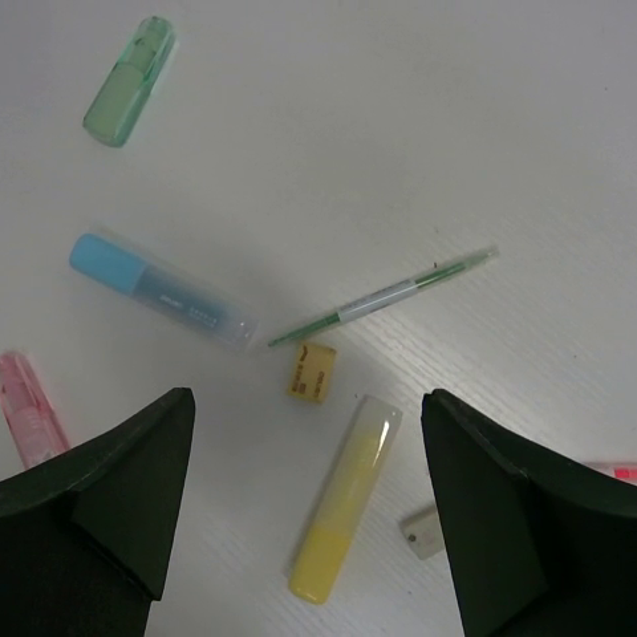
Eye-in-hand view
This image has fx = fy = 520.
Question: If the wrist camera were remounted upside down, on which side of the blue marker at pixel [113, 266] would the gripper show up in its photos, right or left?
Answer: left

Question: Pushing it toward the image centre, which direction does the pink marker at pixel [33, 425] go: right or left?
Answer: right

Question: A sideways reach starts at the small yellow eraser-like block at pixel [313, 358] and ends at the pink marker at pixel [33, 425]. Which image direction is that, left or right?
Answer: left

